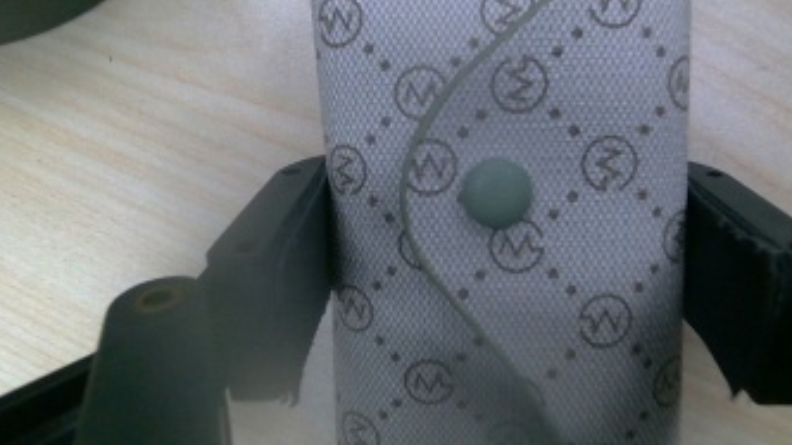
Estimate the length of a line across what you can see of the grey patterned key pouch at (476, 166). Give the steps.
Physical size ≈ 5.4 cm
Opposite edges: (329, 166), (686, 166)
Apparent size = 686 - 329 = 357 px
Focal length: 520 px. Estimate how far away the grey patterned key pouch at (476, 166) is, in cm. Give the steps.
Distance from the camera = focal length × physical size / apparent size = 520 × 5.4 / 357 = 7.9 cm
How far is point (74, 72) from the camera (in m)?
0.107
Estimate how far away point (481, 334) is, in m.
0.070
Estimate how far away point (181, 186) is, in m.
0.109
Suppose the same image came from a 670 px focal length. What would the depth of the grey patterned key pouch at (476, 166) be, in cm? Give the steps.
Distance from the camera = focal length × physical size / apparent size = 670 × 5.4 / 357 = 10.1 cm
